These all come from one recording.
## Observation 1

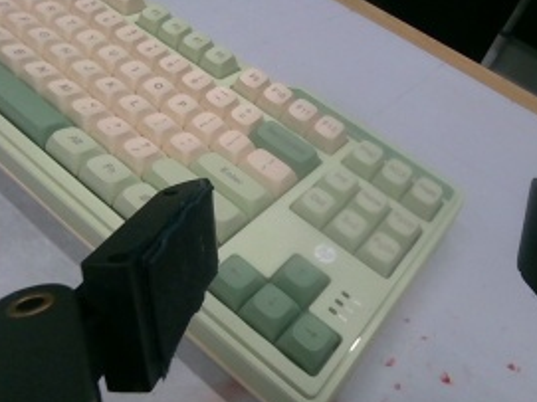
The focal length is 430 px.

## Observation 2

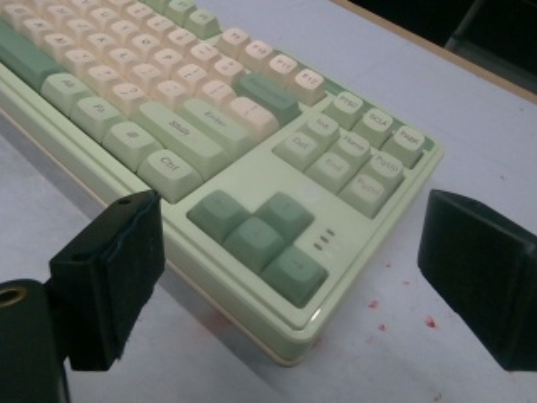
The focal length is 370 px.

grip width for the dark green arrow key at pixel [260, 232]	1.7 cm
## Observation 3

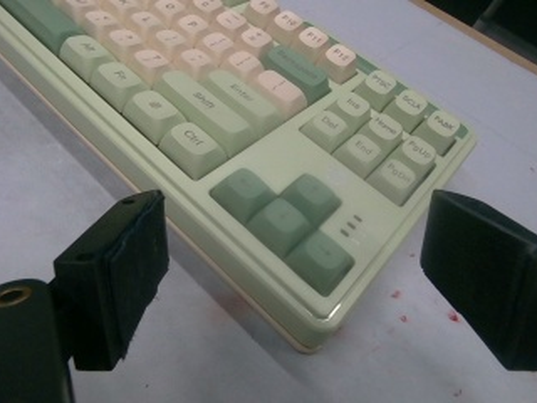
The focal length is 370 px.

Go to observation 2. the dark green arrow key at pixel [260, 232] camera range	13.8 cm
